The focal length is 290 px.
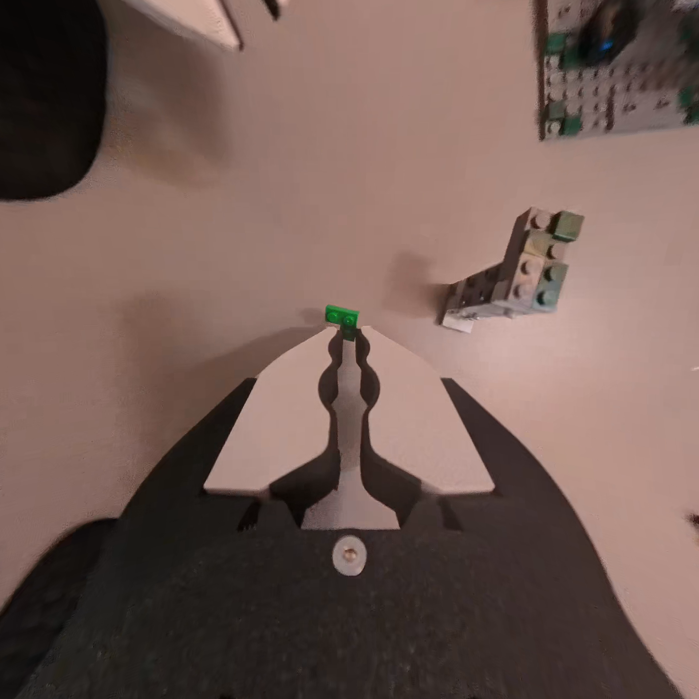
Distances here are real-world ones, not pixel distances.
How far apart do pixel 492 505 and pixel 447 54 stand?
21.3 cm

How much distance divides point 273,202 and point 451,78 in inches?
4.56

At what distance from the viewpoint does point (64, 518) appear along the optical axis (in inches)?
7.14

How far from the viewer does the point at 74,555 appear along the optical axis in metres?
0.166

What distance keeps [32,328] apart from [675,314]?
1.208ft

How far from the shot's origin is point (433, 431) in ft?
0.251

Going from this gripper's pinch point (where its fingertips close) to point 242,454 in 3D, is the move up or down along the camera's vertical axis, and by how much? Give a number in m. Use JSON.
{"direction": "down", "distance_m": 0.034}

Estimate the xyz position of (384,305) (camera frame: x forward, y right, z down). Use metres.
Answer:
(0.167, 0.020, -0.025)

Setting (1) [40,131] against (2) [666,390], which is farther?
(2) [666,390]

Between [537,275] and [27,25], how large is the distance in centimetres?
25.4

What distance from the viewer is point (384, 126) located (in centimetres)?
15.9

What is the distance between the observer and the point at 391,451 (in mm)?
72

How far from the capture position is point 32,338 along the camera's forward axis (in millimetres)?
172

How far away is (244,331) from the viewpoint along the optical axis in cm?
17.0

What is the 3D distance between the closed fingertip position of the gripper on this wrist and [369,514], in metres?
0.115

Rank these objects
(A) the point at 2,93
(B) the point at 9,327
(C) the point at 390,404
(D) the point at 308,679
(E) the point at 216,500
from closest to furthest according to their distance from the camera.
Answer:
(D) the point at 308,679, (E) the point at 216,500, (C) the point at 390,404, (A) the point at 2,93, (B) the point at 9,327

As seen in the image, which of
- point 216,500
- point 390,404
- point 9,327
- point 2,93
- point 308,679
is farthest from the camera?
point 9,327

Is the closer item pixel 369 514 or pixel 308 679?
pixel 308 679

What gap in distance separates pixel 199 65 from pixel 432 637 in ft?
0.801

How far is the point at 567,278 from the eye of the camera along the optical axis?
6.46 inches

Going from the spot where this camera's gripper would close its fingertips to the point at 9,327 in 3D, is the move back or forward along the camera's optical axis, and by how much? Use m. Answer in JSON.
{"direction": "forward", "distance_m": 0.028}

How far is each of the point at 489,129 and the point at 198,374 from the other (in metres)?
0.212

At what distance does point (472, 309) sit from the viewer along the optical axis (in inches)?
5.15

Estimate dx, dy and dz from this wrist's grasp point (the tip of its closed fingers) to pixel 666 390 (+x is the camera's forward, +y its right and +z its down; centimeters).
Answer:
(2.4, 18.1, 3.2)

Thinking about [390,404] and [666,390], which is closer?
[390,404]

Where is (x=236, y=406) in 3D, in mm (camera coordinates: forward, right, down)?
(84, -33, 17)

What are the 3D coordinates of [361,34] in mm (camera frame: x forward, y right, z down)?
(156, 6, -167)
